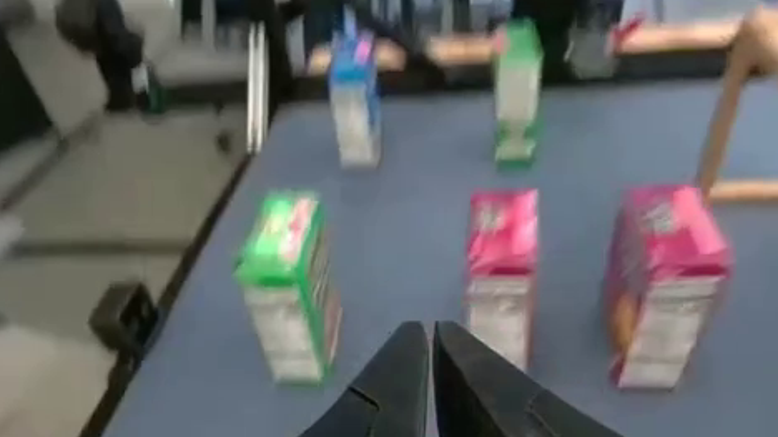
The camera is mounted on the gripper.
[request] Relative to the green cereal box at column 281, row 266, is the gripper on the right?
A. Yes B. No
[reply] A
[request] Which side of the image should the pink Raisin Bran box at column 669, row 253 move toward to become horizontally centred?
A. right B. left
[reply] B
